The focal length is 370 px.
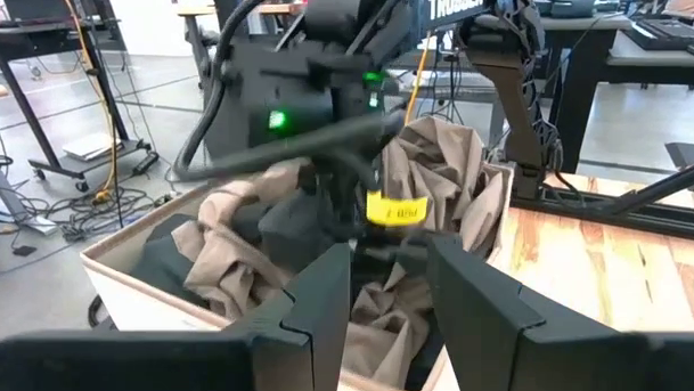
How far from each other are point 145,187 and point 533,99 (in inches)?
99.83

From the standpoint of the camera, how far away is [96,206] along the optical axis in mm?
2306

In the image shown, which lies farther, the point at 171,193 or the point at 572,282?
the point at 171,193

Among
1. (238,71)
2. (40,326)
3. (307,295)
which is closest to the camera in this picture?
(307,295)

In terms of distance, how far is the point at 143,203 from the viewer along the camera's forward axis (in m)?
2.303

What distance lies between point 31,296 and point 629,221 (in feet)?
7.289

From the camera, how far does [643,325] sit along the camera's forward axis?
0.474 m

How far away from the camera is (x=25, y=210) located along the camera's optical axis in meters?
2.230

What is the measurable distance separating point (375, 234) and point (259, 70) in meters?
0.146

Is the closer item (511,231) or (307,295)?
(307,295)

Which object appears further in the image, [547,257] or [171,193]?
[171,193]

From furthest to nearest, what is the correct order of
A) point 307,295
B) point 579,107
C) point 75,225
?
point 75,225 > point 579,107 > point 307,295

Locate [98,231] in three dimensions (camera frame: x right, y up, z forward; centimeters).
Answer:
(-137.9, -20.3, 206.6)

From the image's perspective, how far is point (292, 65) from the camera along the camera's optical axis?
0.233m

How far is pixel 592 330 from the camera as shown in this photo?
2.34 inches

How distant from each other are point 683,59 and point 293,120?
110.9cm

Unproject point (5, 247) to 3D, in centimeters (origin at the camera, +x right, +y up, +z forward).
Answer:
(-183.3, -28.2, 200.7)

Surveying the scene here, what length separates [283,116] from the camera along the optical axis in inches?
8.76

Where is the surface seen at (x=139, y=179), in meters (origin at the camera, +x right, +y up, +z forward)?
(-1.437, 0.110, 2.581)

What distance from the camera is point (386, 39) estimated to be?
0.799 feet

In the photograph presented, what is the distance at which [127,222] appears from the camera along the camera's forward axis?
6.955 ft

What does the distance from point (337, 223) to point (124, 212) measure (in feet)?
7.745
